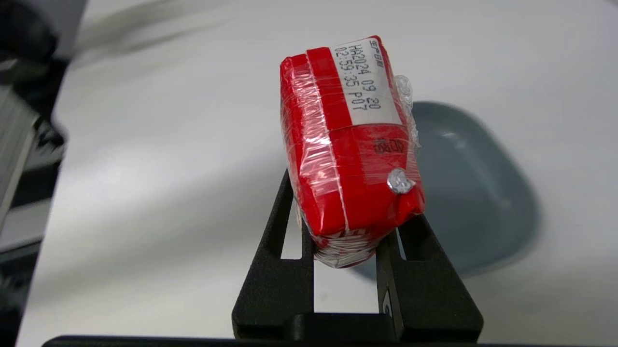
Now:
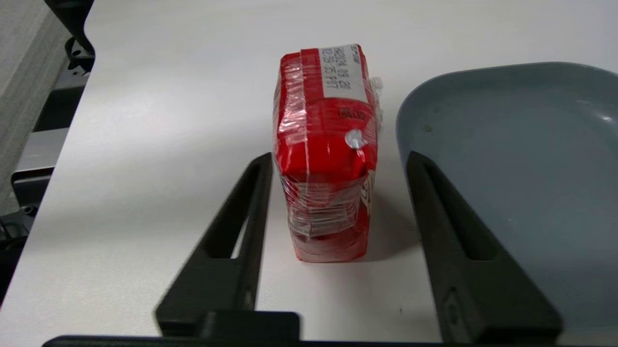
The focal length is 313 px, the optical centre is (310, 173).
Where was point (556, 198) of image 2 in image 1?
[440, 208]
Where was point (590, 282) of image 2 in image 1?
[464, 266]
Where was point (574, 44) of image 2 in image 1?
[445, 87]
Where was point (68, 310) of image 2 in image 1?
out of view
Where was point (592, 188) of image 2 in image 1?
[463, 197]
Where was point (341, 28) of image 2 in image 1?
[272, 96]
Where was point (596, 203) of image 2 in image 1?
[466, 207]
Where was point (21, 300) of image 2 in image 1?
out of view
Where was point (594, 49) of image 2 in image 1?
[459, 90]
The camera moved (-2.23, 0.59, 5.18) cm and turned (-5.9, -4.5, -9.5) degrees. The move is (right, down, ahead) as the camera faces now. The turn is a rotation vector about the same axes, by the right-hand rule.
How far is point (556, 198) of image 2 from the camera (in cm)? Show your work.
Match in image 1: (440, 208)
Lens distortion: small
With the camera's turn undone = (440, 208) rotated by (5.9, 4.5, 9.5) degrees = (463, 200)
Parallax in x = 463 - 556 = -93 px
Pixels from centre = 463 - 310 = 153 px
Depth = (focal length * move right - pixels from centre * move ahead) / parallax = (313 * (-2.23) - 153 * 5.18) / (-93) = (-697.99 - 792.54) / (-93) = -1490.53 / (-93) = 16.0 cm
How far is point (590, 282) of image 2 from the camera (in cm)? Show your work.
Match in image 1: (464, 266)
Lens distortion: small
With the camera's turn undone = (464, 266) rotated by (5.9, 4.5, 9.5) degrees = (475, 261)
Parallax in x = 475 - 590 = -115 px
Pixels from centre = 475 - 310 = 165 px
Depth = (focal length * move right - pixels from centre * move ahead) / parallax = (313 * (-2.23) - 165 * 5.18) / (-115) = (-697.99 - 854.7) / (-115) = -1552.69 / (-115) = 13.5 cm
